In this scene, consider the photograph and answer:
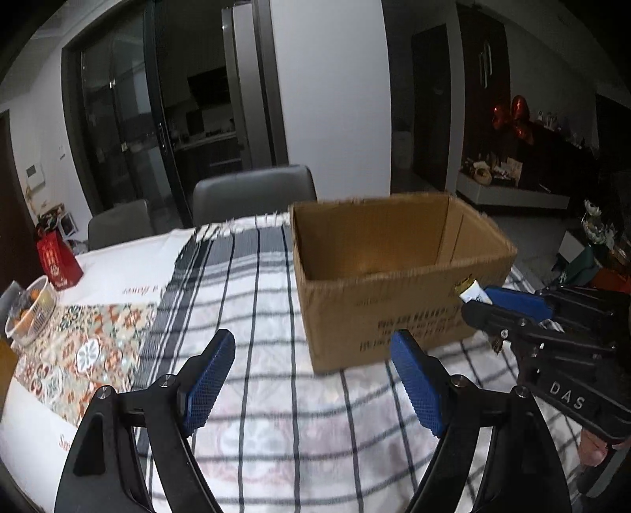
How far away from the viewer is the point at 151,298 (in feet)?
1.352

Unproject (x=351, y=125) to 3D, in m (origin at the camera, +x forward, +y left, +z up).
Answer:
(1.140, -0.213, 0.775)

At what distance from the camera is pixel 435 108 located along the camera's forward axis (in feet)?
7.096

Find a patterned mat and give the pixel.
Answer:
(79,347)

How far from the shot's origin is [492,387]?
21.8 centimetres

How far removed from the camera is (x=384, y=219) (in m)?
0.313

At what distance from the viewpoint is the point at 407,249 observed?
35.0cm

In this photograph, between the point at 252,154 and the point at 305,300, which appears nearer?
the point at 305,300

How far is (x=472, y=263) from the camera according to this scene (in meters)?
0.184

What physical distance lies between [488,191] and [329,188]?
159.8 cm

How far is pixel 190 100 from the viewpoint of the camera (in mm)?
2500

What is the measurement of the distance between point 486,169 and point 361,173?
1.411 metres

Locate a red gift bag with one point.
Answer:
(57, 261)

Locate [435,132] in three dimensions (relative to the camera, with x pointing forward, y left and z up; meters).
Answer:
(2.330, -1.496, 1.649)

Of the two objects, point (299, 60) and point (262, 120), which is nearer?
point (299, 60)

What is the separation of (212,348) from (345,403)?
204 mm

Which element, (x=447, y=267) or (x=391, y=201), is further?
(x=391, y=201)

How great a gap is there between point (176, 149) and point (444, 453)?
3.709m

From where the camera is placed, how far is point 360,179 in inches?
52.97

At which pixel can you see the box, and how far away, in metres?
(394, 312), 0.210 metres
